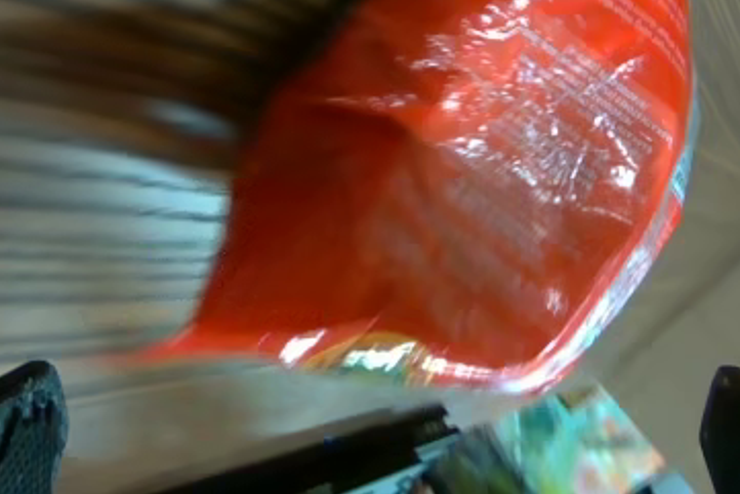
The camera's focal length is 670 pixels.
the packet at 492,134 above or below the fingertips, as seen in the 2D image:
above
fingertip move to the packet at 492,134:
2.0 centimetres right, 2.4 centimetres up, 3.8 centimetres forward
